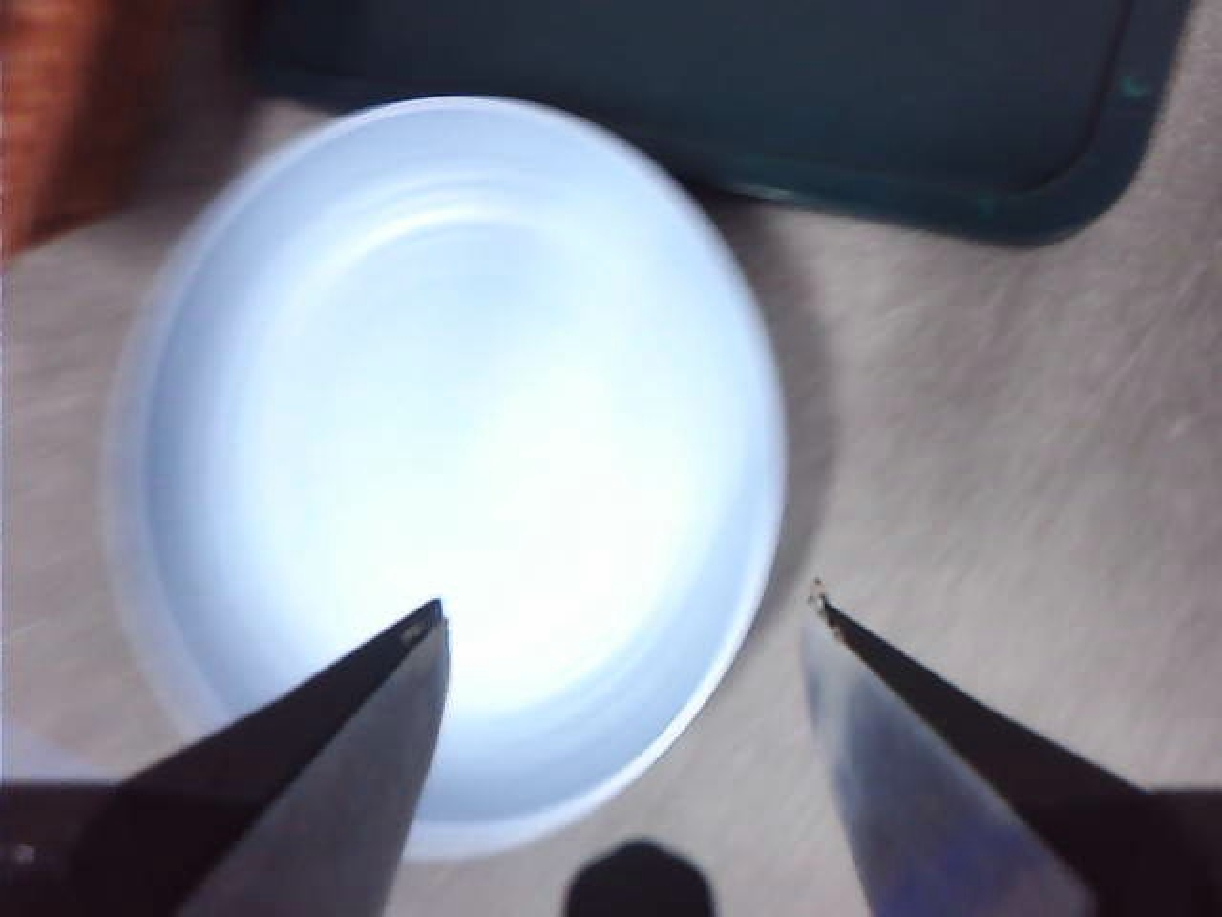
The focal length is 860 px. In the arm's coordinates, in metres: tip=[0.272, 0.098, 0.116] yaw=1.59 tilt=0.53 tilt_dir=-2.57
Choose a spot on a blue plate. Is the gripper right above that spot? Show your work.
Blue plate: pixel (449, 461)
Spot straight below the gripper: (727, 582)
Gap right in the picture ≈ -0.085 m
Gap up in the picture ≈ 0.033 m
Picture right, in the arm's axes = (cos(yaw), sin(yaw)) = (cos(1.59), sin(1.59)) = (-0.019, 1.000)
Picture up, in the arm's axes = (-sin(yaw), cos(yaw)) = (-1.000, -0.019)
Move = gap right × picture right + gap up × picture up = -0.085 × (-0.019, 1.000) + 0.033 × (-1.000, -0.019) = (-0.031, -0.086) m
Target = tip + move = (0.272, 0.098) + (-0.031, -0.086) = (0.241, 0.012) m
Length of the move = √((-0.031)² + (-0.086)²) = 0.091 m
Lined up (within 0.02 m)? 0.091 ≥ 0.02, so no
